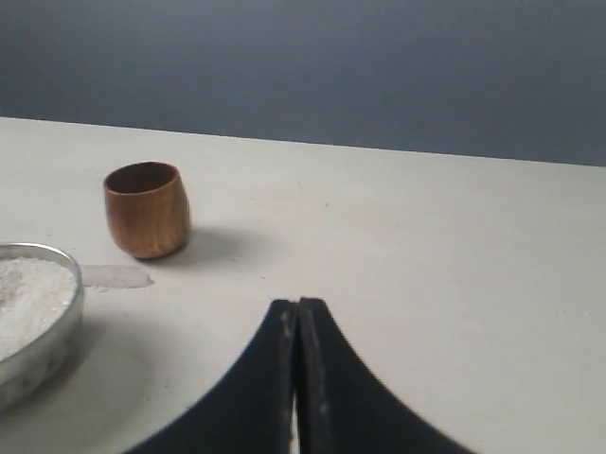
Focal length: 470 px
Find which of pixel column 79, row 375 and the cup seen at column 148, row 209 lies farther from the camera.
a) the cup seen at column 148, row 209
b) pixel column 79, row 375
Answer:
a
Estimate the real-world distance between pixel column 155, row 90 and the cup seen at column 148, row 209.
a) 0.315 m
b) 0.542 m
Answer:
b
how much farther is pixel column 562, row 153 compared to pixel column 290, row 312
a) 1.171 m
b) 0.713 m
c) 1.925 m
d) 0.434 m
Answer:
b
Please tell me whether pixel column 314, row 52 or pixel column 454, row 167 is farther from the camera.
a) pixel column 314, row 52
b) pixel column 454, row 167
Answer:
a
